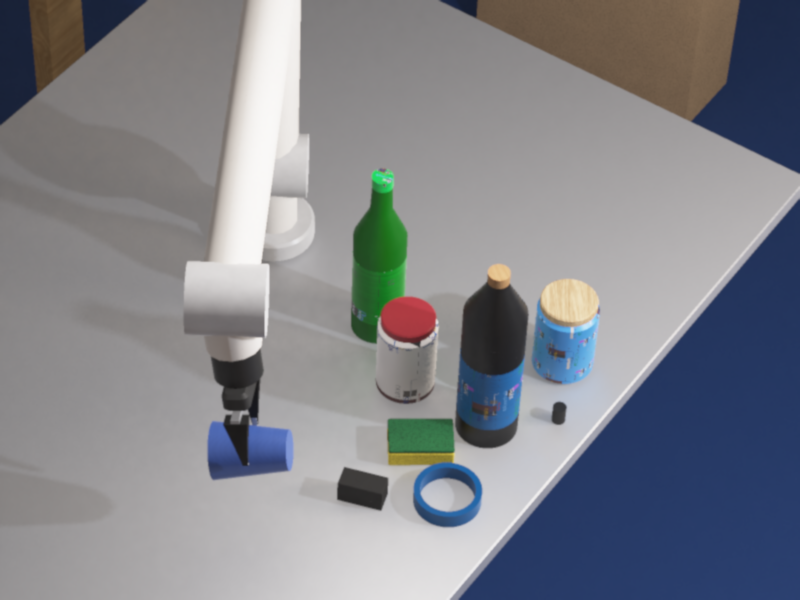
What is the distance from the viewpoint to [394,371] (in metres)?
3.718

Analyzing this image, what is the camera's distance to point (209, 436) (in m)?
3.477

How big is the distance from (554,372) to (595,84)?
63.5cm

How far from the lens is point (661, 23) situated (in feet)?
17.083

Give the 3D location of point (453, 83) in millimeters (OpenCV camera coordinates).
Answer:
(84, -341, 4221)

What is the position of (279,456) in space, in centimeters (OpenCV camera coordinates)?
(-15.6, 20.2, 346.9)

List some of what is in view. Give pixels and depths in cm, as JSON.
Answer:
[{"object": "jar", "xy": [406, 350], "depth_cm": 368.0}]

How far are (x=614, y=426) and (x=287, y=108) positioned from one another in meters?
1.267

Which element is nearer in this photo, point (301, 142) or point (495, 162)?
point (301, 142)

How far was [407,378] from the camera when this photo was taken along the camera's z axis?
3.723 m

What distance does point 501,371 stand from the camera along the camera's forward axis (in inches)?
141.84

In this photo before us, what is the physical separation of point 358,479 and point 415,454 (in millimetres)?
96

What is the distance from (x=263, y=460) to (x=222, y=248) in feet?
0.971

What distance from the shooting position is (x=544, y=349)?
12.344ft

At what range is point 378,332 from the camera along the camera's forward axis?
3702 mm

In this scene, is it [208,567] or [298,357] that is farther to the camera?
[298,357]

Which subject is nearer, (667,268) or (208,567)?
(208,567)

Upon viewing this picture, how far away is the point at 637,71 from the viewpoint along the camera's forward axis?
532.9cm
